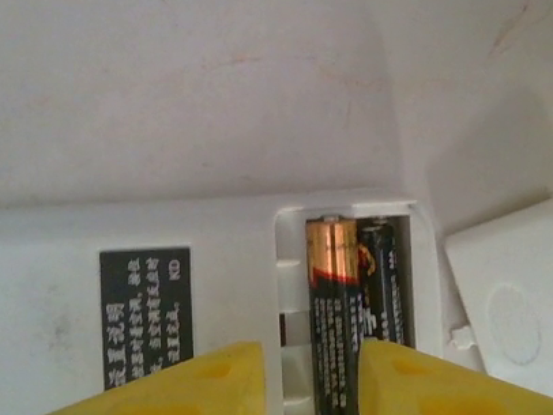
What translation of the gripper, in its own frame, lands the fingertips on the remote control at [32, 320]?

left: 53 millimetres, then up: 3 millimetres, then forward: 8 millimetres

Give me the fingertip distance to the batteries at [356, 320].

approximately 17 millimetres

